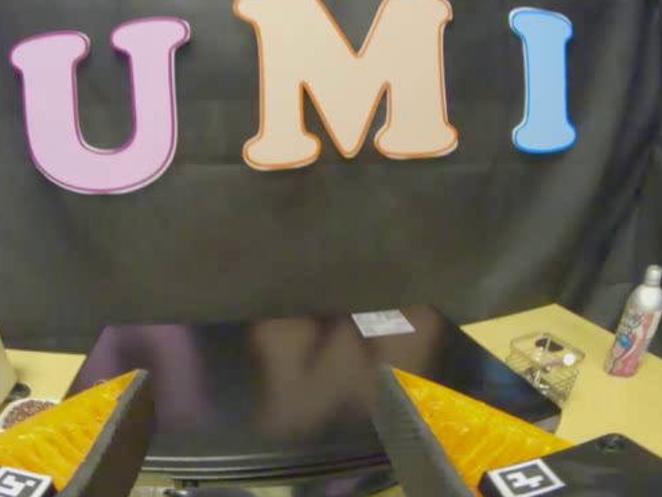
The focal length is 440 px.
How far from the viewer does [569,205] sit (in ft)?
2.67

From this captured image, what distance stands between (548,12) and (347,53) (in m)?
0.45

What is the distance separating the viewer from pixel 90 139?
22.44 inches

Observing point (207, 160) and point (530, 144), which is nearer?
point (207, 160)

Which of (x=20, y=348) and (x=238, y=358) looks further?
(x=20, y=348)

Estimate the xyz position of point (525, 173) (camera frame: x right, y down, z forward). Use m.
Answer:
(0.370, -0.151, 0.763)

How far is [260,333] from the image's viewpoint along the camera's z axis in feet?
1.34

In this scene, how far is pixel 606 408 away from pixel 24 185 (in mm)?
944

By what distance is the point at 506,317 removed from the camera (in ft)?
2.77

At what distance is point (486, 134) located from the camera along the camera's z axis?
71.6cm

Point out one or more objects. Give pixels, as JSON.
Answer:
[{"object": "upright spray bottle", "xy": [637, 323]}, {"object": "small clear container", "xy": [544, 364]}]

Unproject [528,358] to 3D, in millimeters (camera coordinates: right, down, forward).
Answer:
(271, 176, 544)

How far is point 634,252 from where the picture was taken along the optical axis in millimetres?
923

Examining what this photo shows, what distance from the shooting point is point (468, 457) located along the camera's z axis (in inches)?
3.62

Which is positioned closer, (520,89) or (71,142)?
(71,142)

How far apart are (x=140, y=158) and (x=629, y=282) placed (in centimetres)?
114.5

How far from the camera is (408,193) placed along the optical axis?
71.4cm

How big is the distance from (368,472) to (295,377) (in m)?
0.12
